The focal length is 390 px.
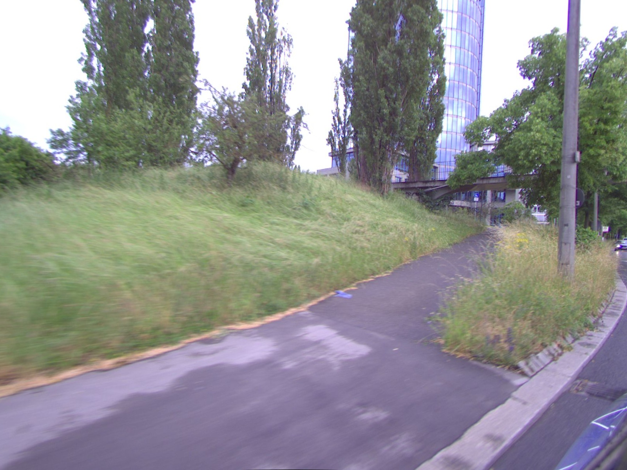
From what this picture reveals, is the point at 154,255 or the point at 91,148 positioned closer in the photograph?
the point at 154,255

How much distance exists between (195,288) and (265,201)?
7.15m

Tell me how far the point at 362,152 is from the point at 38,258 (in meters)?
23.0

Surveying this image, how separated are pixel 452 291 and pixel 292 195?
786 centimetres

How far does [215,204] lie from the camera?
37.0ft

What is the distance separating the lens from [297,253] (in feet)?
27.4

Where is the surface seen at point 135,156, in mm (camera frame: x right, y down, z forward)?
(-8887, -3792, 18927)

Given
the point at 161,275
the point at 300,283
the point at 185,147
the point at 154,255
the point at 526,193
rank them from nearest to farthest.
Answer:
the point at 161,275, the point at 154,255, the point at 300,283, the point at 185,147, the point at 526,193

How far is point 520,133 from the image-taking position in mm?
17032

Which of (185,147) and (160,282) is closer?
(160,282)

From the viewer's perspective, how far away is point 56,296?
417 cm

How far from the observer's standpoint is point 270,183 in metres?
14.3

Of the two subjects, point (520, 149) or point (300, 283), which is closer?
point (300, 283)

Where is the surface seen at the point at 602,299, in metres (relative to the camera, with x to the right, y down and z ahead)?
(5.31, 1.15, 7.48)

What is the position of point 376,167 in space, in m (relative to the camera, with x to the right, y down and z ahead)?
(3.62, -3.82, 22.85)

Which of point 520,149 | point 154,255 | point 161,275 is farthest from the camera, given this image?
point 520,149

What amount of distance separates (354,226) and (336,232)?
54.1 inches

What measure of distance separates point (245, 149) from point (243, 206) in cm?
178

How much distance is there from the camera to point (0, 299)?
3922 millimetres

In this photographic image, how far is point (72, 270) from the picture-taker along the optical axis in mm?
4628

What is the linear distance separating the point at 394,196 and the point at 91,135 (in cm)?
1642

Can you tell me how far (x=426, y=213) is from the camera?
21.5 m

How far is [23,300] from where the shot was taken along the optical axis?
4.16 m
